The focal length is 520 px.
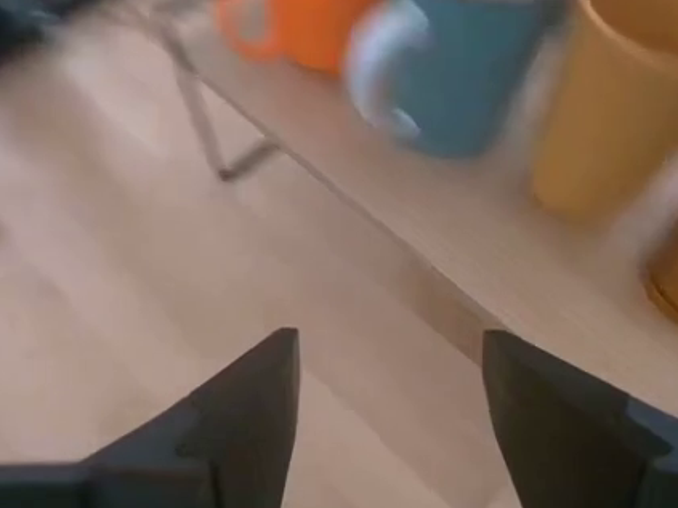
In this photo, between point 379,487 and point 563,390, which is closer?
point 563,390

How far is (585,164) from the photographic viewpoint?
244mm

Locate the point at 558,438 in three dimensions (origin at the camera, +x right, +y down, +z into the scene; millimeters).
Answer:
(33, 28, 76)

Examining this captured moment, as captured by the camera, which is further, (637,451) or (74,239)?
(74,239)

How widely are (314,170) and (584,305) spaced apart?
0.553ft

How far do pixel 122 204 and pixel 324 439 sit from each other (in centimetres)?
27.8

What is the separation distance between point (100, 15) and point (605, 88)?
0.585m

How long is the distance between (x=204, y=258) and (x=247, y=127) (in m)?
0.146

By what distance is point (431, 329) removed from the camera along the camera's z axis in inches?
16.26

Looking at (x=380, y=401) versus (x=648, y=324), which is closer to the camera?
(x=648, y=324)

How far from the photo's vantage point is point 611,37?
0.598 feet

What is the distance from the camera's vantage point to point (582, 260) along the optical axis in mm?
279

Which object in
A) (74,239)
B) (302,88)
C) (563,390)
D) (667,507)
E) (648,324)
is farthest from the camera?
(74,239)

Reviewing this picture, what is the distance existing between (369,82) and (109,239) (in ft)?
0.969

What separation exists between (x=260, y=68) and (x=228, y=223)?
0.513 ft

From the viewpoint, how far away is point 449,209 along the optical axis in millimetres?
296

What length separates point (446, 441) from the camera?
1.223ft

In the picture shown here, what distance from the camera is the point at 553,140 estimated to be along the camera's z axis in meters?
0.247

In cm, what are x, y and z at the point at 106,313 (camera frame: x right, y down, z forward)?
(-18.8, 4.8, 42.5)

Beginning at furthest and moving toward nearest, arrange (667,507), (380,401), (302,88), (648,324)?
1. (380,401)
2. (302,88)
3. (648,324)
4. (667,507)

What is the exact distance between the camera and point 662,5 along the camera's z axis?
8.73 inches

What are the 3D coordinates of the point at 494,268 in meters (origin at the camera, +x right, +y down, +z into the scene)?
(0.084, 0.008, 0.278)

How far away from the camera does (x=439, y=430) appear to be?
1.235 ft
